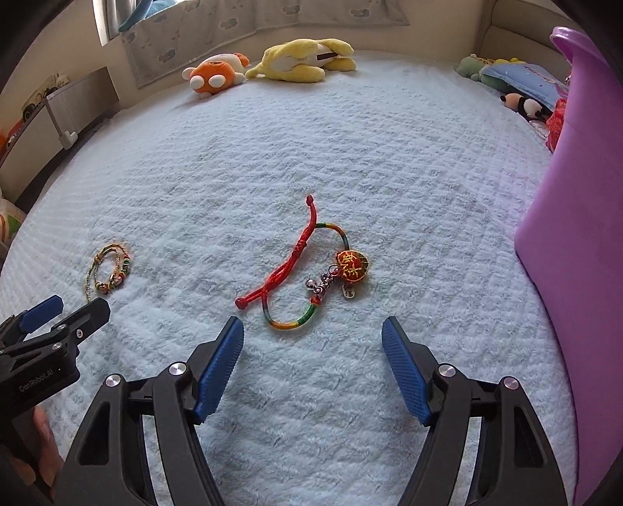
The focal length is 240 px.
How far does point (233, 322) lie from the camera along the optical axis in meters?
0.11

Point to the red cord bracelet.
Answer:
(304, 272)

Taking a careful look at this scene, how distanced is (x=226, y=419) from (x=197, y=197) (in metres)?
0.18

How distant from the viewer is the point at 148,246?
17.0cm

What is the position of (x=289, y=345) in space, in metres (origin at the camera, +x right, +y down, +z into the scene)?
(-0.013, 0.042, 0.123)

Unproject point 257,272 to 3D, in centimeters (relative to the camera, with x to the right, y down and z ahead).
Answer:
(-3.5, 0.4, 14.8)

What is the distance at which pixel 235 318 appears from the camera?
11.2 centimetres

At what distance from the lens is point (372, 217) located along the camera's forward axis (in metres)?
0.17

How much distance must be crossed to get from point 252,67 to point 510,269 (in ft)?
2.64

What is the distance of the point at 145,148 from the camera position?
28.7cm

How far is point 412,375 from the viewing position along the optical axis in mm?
77

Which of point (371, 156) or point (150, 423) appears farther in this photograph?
point (371, 156)

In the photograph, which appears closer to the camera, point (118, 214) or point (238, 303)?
point (238, 303)

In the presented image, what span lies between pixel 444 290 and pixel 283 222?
0.12m

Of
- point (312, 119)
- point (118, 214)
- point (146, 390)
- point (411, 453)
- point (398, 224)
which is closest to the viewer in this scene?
point (146, 390)

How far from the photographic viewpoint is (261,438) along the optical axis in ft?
0.31

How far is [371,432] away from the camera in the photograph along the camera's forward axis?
3.72 inches

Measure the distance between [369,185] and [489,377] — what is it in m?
0.17
